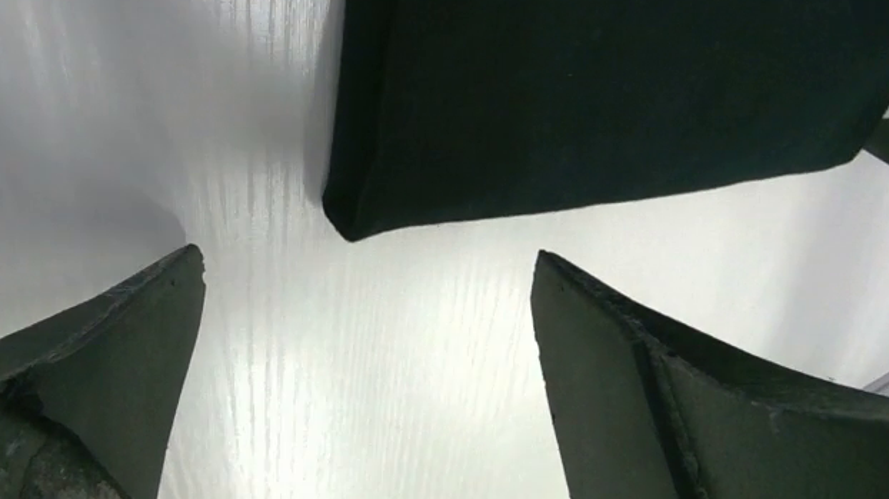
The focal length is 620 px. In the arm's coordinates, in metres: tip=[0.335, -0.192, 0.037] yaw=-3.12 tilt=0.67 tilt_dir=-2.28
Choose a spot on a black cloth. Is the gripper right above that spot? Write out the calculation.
Black cloth: at (639, 6)
Spot straight below the gripper: (321, 219)
Offset right in the image: about 0.104 m
Offset up in the image: about 0.054 m
Image right, in the arm's axes = (cos(yaw), sin(yaw)) = (cos(-3.12), sin(-3.12)) = (-1.000, -0.022)
Image up, in the arm's axes = (-sin(yaw), cos(yaw)) = (0.022, -1.000)
Move = offset right * image right + offset up * image up = 0.104 * (-1.000, -0.022) + 0.054 * (0.022, -1.000) = (-0.103, -0.056) m
Goal = tip + move = (0.335, -0.192) + (-0.103, -0.056) = (0.232, -0.248) m
Length of the move = sqrt((-0.103)^2 + (-0.056)^2) = 0.117 m
Lined up (within 0.02 m)? 0.117 >= 0.02, so no
